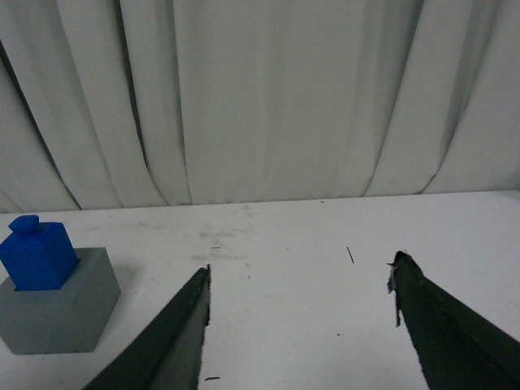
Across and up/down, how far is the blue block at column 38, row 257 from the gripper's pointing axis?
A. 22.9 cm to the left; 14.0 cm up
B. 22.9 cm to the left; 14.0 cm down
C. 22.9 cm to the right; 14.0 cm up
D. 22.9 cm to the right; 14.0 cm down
B
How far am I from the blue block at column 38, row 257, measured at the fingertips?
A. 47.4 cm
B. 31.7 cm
B
